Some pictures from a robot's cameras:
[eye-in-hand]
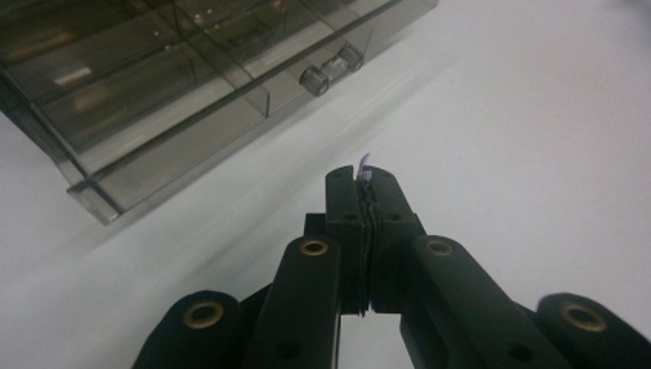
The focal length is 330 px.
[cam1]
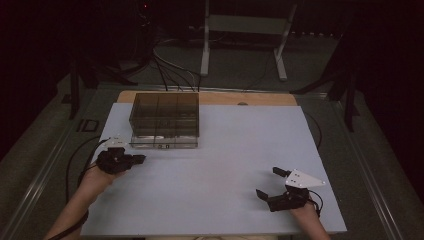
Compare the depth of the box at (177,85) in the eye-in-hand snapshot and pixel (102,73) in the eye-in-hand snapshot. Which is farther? the box at (177,85) in the eye-in-hand snapshot
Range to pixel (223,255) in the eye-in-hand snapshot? approximately 6.1 inches
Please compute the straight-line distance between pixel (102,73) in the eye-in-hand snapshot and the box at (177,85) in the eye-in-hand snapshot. approximately 1.6 inches
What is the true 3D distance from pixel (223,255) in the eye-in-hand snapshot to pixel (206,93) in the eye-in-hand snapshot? approximately 3.9 inches
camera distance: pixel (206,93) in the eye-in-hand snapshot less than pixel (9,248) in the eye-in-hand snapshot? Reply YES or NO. NO
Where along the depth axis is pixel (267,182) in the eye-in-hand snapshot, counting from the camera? approximately 7.0 inches
